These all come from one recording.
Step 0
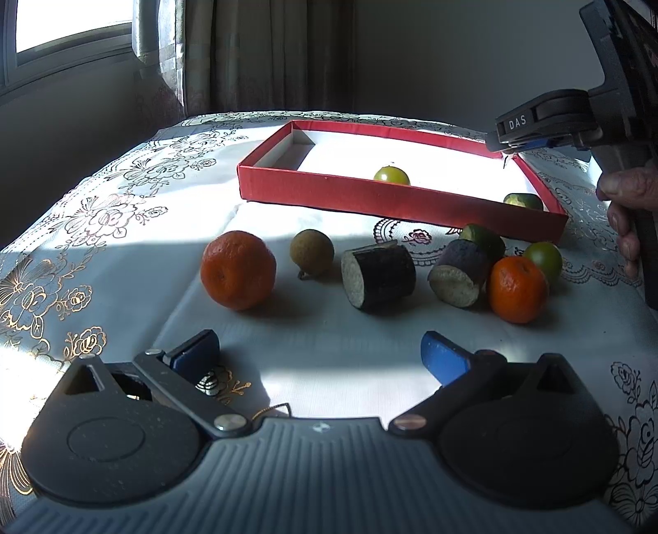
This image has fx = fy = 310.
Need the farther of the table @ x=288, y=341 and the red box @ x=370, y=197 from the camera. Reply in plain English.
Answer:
Of the table @ x=288, y=341 and the red box @ x=370, y=197, the more distant from the viewpoint is the red box.
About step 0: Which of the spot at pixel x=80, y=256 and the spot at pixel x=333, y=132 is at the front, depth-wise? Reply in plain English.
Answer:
Out of the spot at pixel x=80, y=256 and the spot at pixel x=333, y=132, closest to the camera is the spot at pixel x=80, y=256.
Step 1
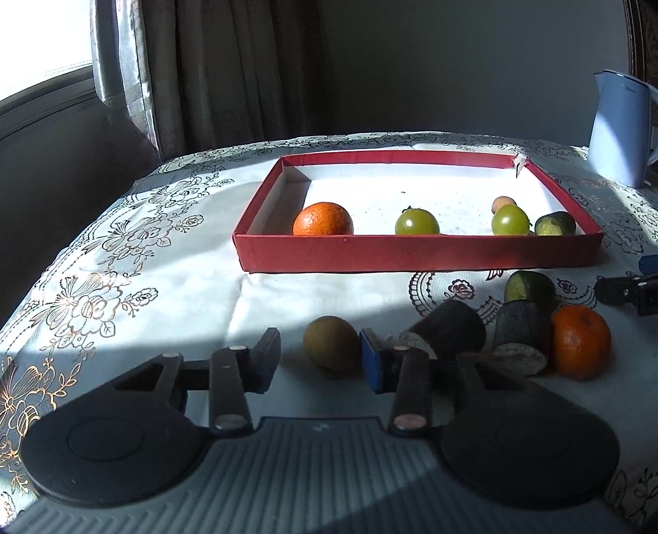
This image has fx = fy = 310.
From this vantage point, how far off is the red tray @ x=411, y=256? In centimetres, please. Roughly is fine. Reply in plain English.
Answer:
The red tray @ x=411, y=256 sits 21 cm from the camera.
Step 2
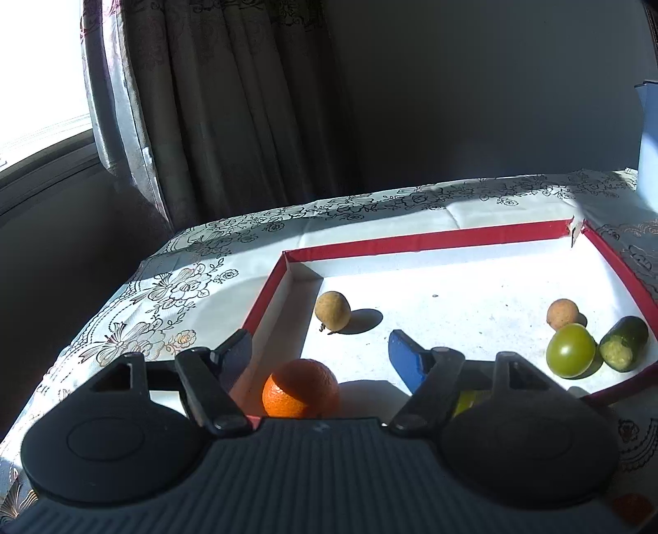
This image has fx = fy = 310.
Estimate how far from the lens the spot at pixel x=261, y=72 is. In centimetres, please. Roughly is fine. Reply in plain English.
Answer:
In camera coordinates, the spot at pixel x=261, y=72 has a depth of 71 cm.
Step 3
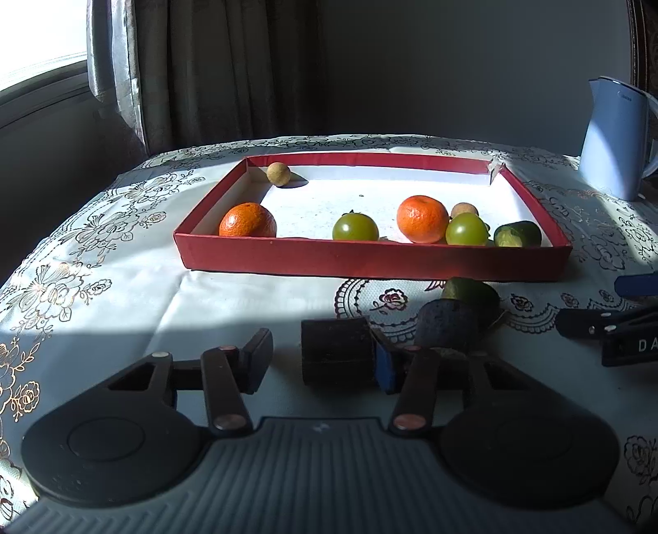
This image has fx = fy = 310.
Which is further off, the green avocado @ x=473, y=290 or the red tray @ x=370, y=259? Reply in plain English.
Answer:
In this photo, of the green avocado @ x=473, y=290 and the red tray @ x=370, y=259, the more distant one is the red tray.
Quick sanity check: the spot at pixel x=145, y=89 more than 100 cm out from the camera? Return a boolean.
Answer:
false
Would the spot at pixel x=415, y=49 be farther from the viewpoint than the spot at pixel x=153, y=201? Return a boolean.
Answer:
true
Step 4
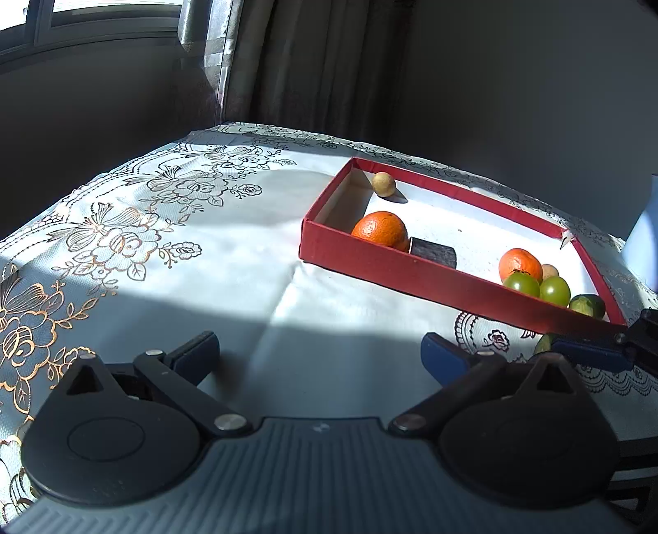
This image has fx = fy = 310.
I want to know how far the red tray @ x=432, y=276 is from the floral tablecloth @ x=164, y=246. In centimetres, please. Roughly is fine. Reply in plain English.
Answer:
In the real scene, the red tray @ x=432, y=276 and the floral tablecloth @ x=164, y=246 are separated by 20 cm, point to point.
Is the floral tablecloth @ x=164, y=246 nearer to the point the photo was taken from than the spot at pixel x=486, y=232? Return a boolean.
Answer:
true
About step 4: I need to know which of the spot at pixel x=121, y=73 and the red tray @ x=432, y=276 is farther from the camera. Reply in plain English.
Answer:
Of the pair the spot at pixel x=121, y=73 and the red tray @ x=432, y=276, the one farther out is the spot at pixel x=121, y=73.
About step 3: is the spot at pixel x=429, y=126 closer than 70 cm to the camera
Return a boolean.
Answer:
false
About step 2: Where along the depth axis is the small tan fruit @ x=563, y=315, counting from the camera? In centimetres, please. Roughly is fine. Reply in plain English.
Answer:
The depth of the small tan fruit @ x=563, y=315 is 16 cm.
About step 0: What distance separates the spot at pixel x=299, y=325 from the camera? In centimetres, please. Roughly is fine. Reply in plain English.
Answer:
The distance between the lens and the spot at pixel x=299, y=325 is 17 cm.
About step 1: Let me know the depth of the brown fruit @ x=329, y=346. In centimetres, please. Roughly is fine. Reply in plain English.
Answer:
The brown fruit @ x=329, y=346 lies at roughly 14 cm from the camera.
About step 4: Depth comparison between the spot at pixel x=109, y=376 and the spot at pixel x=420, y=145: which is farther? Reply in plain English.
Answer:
When the spot at pixel x=109, y=376 and the spot at pixel x=420, y=145 are compared by camera distance, the farther is the spot at pixel x=420, y=145.
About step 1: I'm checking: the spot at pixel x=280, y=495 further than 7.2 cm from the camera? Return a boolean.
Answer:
false
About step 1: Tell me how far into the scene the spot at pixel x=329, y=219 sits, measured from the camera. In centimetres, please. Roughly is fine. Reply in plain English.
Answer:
The distance between the camera and the spot at pixel x=329, y=219 comes out to 21 cm.
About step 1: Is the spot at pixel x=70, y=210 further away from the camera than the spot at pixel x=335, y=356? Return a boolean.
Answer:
true
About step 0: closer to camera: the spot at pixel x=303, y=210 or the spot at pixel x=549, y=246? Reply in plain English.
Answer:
Between the spot at pixel x=549, y=246 and the spot at pixel x=303, y=210, the nearer to the camera turns out to be the spot at pixel x=549, y=246.
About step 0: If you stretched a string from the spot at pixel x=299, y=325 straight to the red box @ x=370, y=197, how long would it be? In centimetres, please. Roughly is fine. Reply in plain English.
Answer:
Going straight from the spot at pixel x=299, y=325 to the red box @ x=370, y=197 covers 13 cm.
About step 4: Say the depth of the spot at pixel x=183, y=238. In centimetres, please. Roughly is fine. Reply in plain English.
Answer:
From where the picture was taken, the spot at pixel x=183, y=238 is about 23 cm away.
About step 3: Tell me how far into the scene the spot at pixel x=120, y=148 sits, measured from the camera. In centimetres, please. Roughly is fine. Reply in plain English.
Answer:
The spot at pixel x=120, y=148 sits 58 cm from the camera.
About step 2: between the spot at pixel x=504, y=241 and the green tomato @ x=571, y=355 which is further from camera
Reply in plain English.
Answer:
Given the spot at pixel x=504, y=241 and the green tomato @ x=571, y=355, the farther one from the lens is the spot at pixel x=504, y=241.
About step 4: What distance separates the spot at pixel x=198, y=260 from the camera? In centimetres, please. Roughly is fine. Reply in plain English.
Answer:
In camera coordinates, the spot at pixel x=198, y=260 has a depth of 21 cm.
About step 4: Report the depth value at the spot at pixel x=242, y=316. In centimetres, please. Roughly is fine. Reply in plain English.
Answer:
The distance between the lens and the spot at pixel x=242, y=316 is 18 cm.
